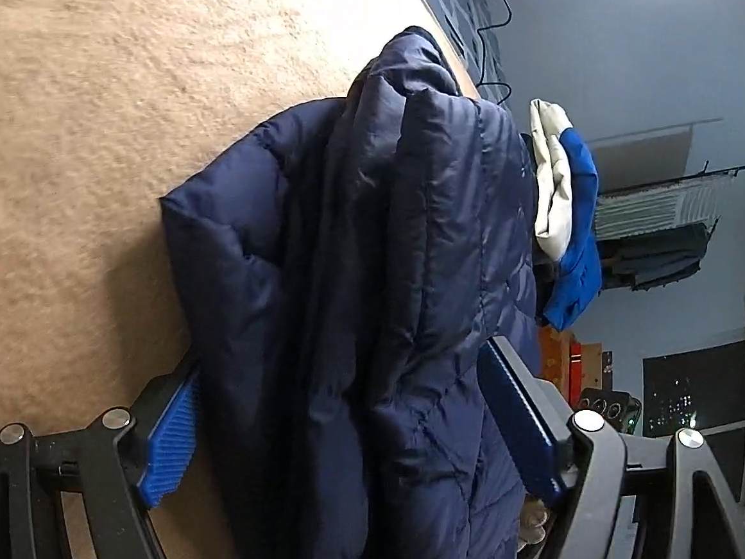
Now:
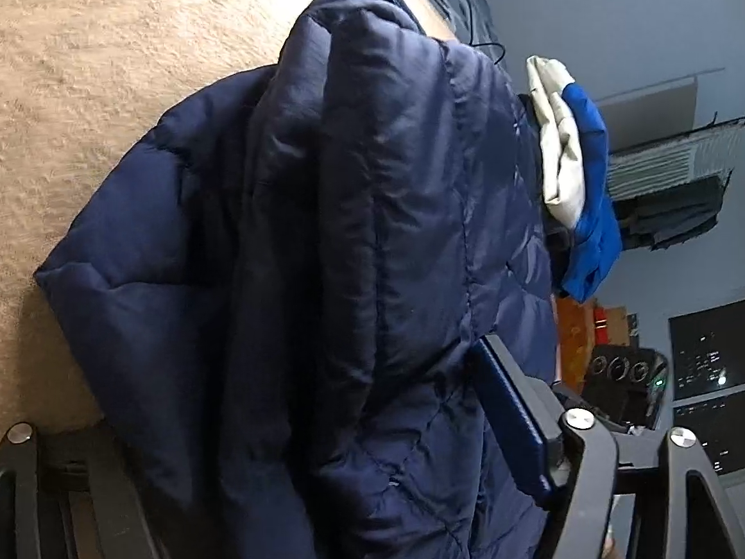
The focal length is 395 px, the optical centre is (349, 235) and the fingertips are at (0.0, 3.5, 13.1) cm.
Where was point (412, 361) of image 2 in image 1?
[439, 335]
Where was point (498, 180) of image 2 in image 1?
[507, 213]
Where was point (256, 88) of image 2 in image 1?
[327, 119]
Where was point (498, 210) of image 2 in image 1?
[505, 236]
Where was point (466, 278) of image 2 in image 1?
[480, 285]
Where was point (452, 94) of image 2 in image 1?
[481, 146]
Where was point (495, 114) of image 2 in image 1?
[510, 162]
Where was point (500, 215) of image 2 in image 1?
[506, 240]
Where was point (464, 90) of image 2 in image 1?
[490, 142]
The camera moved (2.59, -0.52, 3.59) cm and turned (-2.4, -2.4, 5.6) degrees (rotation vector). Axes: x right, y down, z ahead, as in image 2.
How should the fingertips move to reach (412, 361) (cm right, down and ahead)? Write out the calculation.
Match in image 1: (439, 335)
Lens distortion: too large to triangulate
Depth by eye ≈ 9.5 cm
Right of the camera = (x - centre x) × depth / focal length = (412 - 349) × 9.5 / 395 = 1.5 cm
Down from the camera = (y - centre y) × depth / focal length = (361 - 235) × 9.5 / 395 = 3.0 cm
From the fingertips = (right, down, depth) - fingertips = (1.5, 3.0, 9.5) - (0.0, 3.5, 13.1) = (1.5, -0.5, -3.6) cm
Is that point where the fingertips would close? maybe
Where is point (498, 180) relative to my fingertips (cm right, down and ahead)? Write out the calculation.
Match in image 1: (507, 213)
Lens distortion: too large to triangulate
Depth by eye ≈ 14.4 cm
Right of the camera ≈ 5.8 cm
Down from the camera ≈ -2.1 cm
From the fingertips = (right, down, depth) - fingertips = (5.8, -2.1, 14.4) - (0.0, 3.5, 13.1) = (5.8, -5.6, 1.3) cm
Is that point where the fingertips would close? no
